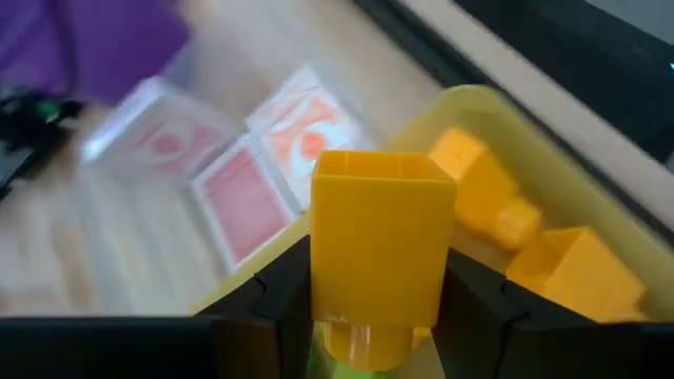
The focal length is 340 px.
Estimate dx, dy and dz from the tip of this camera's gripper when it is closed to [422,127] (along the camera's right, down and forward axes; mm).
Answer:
(32, -49, 59)

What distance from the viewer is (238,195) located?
0.846 ft

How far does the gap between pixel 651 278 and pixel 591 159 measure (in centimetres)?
7.1

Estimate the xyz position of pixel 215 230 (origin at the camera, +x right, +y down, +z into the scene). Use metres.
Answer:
(-0.093, 0.030, 0.261)

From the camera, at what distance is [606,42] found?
0.48 meters

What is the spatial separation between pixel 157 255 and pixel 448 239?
308 mm

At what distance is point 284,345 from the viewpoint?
0.06 m

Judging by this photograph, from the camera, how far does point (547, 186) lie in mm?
158

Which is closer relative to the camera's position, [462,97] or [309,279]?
[309,279]

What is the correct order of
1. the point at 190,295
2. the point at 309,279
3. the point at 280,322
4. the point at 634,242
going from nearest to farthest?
1. the point at 280,322
2. the point at 309,279
3. the point at 634,242
4. the point at 190,295

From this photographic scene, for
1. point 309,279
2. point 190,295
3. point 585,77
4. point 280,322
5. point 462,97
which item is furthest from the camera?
point 585,77

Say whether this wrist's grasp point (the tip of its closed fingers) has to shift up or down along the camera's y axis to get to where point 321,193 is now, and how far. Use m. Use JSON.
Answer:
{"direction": "up", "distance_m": 0.018}

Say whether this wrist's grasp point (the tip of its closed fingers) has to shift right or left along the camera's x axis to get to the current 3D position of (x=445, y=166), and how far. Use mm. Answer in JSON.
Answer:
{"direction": "right", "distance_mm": 39}

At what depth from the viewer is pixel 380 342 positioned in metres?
0.09

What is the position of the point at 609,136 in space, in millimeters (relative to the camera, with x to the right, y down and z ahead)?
(147, -29, 182)

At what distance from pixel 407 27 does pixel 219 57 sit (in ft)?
0.61

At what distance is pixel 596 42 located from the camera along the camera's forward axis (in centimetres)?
48.9

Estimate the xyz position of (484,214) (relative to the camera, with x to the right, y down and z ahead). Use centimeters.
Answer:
(7.3, 1.1, 16.8)

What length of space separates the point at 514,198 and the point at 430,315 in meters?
0.12

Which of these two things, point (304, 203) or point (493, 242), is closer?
point (493, 242)

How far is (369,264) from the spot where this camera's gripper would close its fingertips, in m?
0.03

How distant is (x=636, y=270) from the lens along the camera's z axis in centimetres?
14.1

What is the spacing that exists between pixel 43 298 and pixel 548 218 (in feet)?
1.60

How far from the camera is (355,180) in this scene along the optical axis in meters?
0.07

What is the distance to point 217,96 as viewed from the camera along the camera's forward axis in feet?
1.05

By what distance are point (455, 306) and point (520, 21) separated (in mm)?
602

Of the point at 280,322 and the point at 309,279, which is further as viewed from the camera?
the point at 309,279
